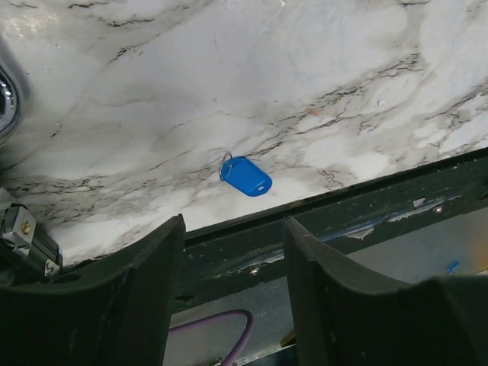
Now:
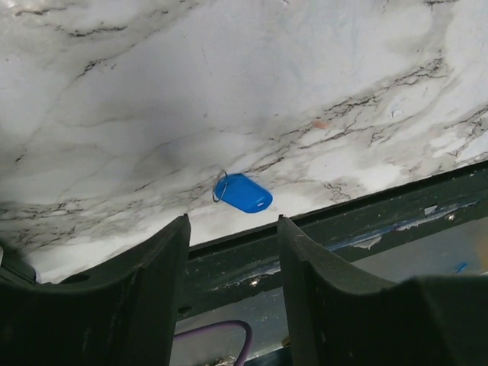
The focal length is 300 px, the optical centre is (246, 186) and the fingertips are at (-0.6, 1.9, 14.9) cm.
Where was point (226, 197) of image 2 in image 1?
[230, 179]
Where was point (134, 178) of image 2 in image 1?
[150, 157]
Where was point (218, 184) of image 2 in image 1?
[223, 166]
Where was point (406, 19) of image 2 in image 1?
[385, 18]
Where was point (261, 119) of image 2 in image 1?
[262, 104]
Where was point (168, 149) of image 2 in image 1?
[181, 131]
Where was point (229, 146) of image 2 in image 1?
[235, 129]
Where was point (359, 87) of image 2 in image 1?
[347, 77]
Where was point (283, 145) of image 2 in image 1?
[281, 130]
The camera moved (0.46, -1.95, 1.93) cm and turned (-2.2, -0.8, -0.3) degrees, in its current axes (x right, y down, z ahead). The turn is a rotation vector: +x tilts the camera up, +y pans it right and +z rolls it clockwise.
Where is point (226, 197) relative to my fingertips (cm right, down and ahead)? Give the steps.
In image 1: (230, 179)
Lens distortion: small
Corrected for the turn = (230, 179) rotated by (2.2, 0.8, 0.3) degrees = (234, 167)
Disparity in y = 167 - 197 = -30 px
Pixels from centre = 167 - 186 = -19 px
Depth = (focal length * move down - pixels from centre * move ahead) / disparity = (300 * (-1.95) - (-19) * 1.93) / (-30) = (-585 - (-36.67)) / (-30) = -548.33 / (-30) = 18.3 cm
Right of the camera = (x - centre x) * depth / focal length = (226 - 246) * 18.3 / 300 = -1.2 cm
Down from the camera = (y - centre y) * depth / focal length = (197 - 186) * 18.3 / 300 = 0.7 cm
Offset = (right, down, depth) - fingertips = (-1.2, 0.7, 18.3) - (-0.6, 1.9, 14.9) = (-0.6, -1.2, 3.4) cm
Between the fingers? no
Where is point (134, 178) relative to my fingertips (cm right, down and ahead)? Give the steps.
In image 1: (150, 157)
Lens distortion: small
Corrected for the turn = (150, 157) rotated by (2.2, 0.8, 0.3) degrees = (154, 145)
Disparity in y = 145 - 178 = -33 px
Pixels from centre = 145 - 186 = -41 px
Depth = (focal length * move down - pixels from centre * move ahead) / disparity = (300 * (-1.95) - (-41) * 1.93) / (-33) = (-585 - (-79.13)) / (-33) = -505.87 / (-33) = 15.3 cm
Right of the camera = (x - centre x) * depth / focal length = (134 - 246) * 15.3 / 300 = -5.7 cm
Down from the camera = (y - centre y) * depth / focal length = (178 - 186) * 15.3 / 300 = -0.4 cm
Offset = (right, down, depth) - fingertips = (-5.7, -0.4, 15.3) - (-0.6, 1.9, 14.9) = (-5.1, -2.3, 0.4) cm
Between the fingers? no
